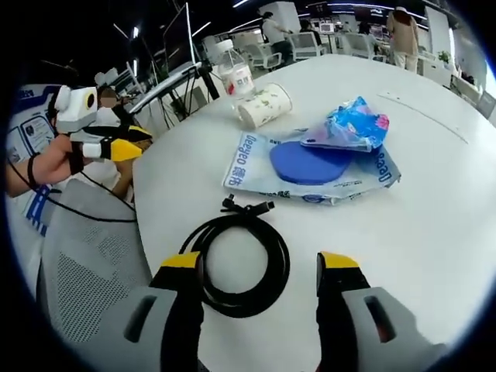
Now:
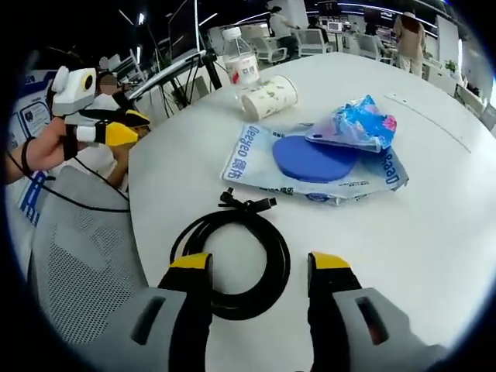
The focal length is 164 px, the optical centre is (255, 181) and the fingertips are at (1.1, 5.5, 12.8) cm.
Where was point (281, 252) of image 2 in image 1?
[281, 253]
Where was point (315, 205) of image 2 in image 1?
[311, 206]
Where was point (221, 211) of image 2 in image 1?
[223, 216]
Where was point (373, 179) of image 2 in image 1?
[367, 178]
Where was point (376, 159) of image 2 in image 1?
[369, 158]
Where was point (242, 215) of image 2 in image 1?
[243, 218]
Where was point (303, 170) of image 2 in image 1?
[299, 174]
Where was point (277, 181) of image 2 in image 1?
[275, 186]
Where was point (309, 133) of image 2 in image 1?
[303, 138]
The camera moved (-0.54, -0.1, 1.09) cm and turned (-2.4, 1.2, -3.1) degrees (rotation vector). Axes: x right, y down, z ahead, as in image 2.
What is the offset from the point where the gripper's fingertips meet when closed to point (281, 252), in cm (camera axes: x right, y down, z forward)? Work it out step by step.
In image 1: (281, 253)
Lens distortion: small
Corrected for the turn = (281, 253) rotated by (2.4, -1.2, 3.1) degrees = (273, 246)
Parallax in x = 273 - 281 = -8 px, too small to triangulate
Depth by eye: about 12.8 cm
Right of the camera: about 2.2 cm
Down from the camera: about 6.0 cm
From the fingertips = (right, down, depth) - fingertips = (2.2, 6.0, 12.8) - (1.1, 5.5, 12.8) = (1.1, 0.5, 0.0) cm
If I closed now, would that point be between the fingertips? yes
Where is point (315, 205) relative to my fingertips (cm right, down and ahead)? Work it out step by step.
In image 1: (311, 206)
Lens distortion: small
Corrected for the turn = (311, 206) rotated by (2.4, -1.2, 3.1) degrees = (306, 202)
Parallax in x = 306 - 315 = -9 px, too small to triangulate
Depth by eye: about 15.5 cm
Right of the camera: about 6.0 cm
Down from the camera: about 2.4 cm
From the fingertips = (right, down, depth) - fingertips = (6.0, 2.4, 15.5) - (1.1, 5.5, 12.8) = (4.9, -3.1, 2.7) cm
If I closed now, would that point be between the fingertips? no
